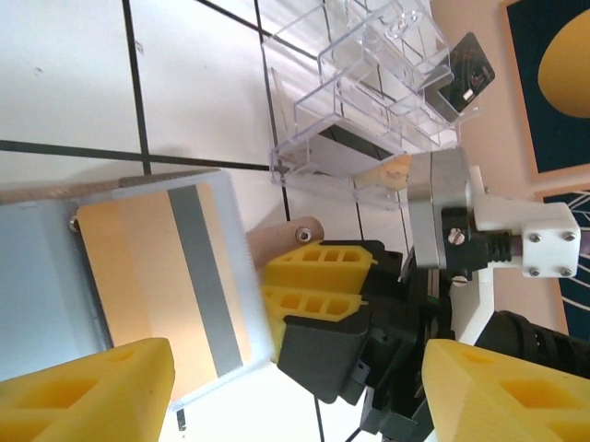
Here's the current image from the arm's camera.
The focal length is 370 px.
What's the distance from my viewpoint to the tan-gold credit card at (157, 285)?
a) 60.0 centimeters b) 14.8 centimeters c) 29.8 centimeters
b
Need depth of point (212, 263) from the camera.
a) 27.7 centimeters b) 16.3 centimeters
b
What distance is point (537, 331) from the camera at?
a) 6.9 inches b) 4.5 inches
a
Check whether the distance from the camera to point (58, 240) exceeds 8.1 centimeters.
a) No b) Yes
b
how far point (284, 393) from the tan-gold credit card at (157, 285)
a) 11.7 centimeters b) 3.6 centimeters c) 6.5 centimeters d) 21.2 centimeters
a
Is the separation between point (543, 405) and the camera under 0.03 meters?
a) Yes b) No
b
